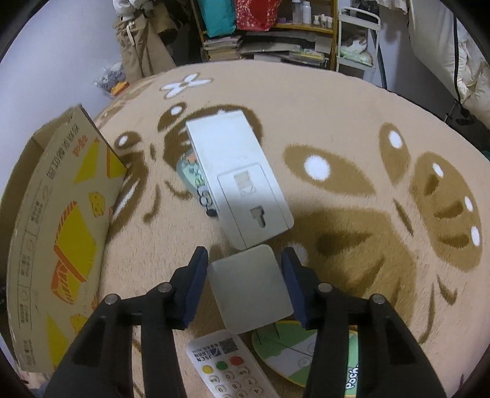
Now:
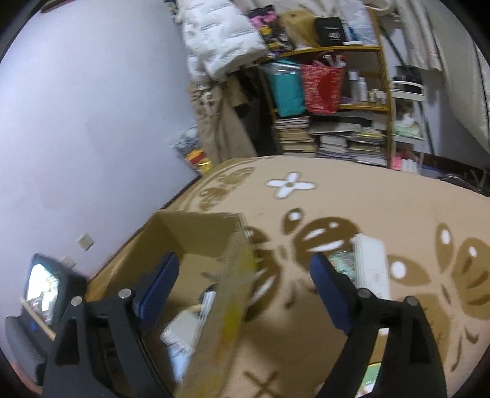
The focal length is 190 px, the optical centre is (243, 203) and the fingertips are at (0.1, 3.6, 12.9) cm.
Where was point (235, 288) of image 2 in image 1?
[75, 195]
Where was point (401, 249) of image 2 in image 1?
[323, 141]
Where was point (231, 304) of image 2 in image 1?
[69, 215]
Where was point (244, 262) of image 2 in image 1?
[93, 164]
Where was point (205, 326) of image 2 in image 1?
[16, 239]
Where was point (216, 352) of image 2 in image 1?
[56, 279]
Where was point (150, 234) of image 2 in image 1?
[24, 161]
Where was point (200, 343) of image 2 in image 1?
[13, 261]
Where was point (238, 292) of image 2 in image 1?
[83, 201]
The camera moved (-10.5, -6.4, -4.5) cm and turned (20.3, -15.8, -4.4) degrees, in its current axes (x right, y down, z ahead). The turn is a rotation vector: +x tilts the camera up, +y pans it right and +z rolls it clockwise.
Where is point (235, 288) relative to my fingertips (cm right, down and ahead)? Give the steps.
Match in image 1: (75, 195)
Lens distortion: too large to triangulate
Depth ≈ 19.1 cm
Right of the camera ≈ -0.8 cm
Down from the camera ≈ 9.3 cm
From the fingertips = (right, down, depth) - fingertips = (-0.8, 9.3, 19.1) - (0.1, 3.6, 12.9) = (-0.9, 5.7, 6.2) cm
Between the fingers? no
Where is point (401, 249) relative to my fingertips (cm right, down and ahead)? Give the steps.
Match in image 1: (323, 141)
Lens distortion: too large to triangulate
Depth ≈ 20.1 cm
Right of the camera ≈ 23.5 cm
Down from the camera ≈ 6.9 cm
From the fingertips = (right, down, depth) - fingertips = (23.5, 6.9, 20.1) - (0.1, 3.6, 12.9) = (23.4, 3.3, 7.2) cm
Between the fingers? no
